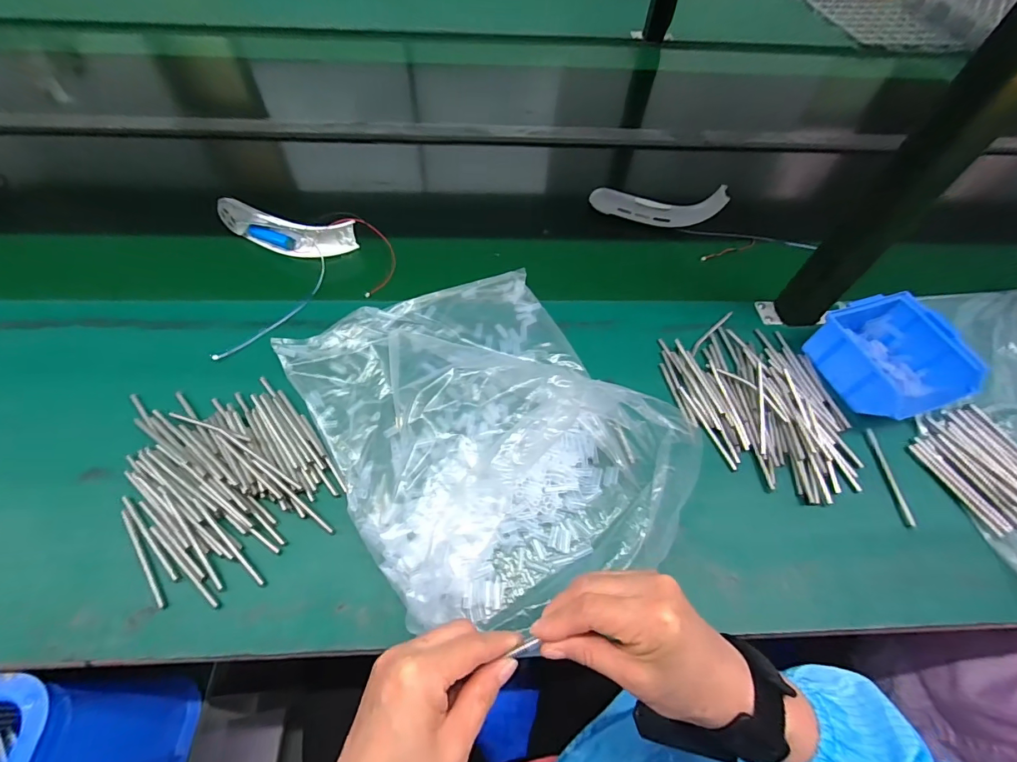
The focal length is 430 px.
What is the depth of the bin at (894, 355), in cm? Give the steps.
Edge pixels: (849, 303), (941, 409)
Physical size ≈ 16.5 cm
Apparent size = √((941 − 849)² + (409 − 303)²) = 140 px
Distance from the camera = focal length × physical size ÷ apparent size = 430 × 16.5 ÷ 140 = 50.7 cm
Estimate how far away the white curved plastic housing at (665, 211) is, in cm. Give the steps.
Edge pixels: (589, 202), (730, 200)
Physical size ≈ 21.6 cm
Apparent size = √((730 − 589)² + (202 − 200)²) = 141 px
Distance from the camera = focal length × physical size ÷ apparent size = 430 × 21.6 ÷ 141 = 65.9 cm
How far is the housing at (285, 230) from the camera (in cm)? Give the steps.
Edge pixels: (220, 220), (359, 245)
Physical size ≈ 19.7 cm
Apparent size = √((359 − 220)² + (245 − 220)²) = 141 px
Distance from the camera = focal length × physical size ÷ apparent size = 430 × 19.7 ÷ 141 = 60.1 cm
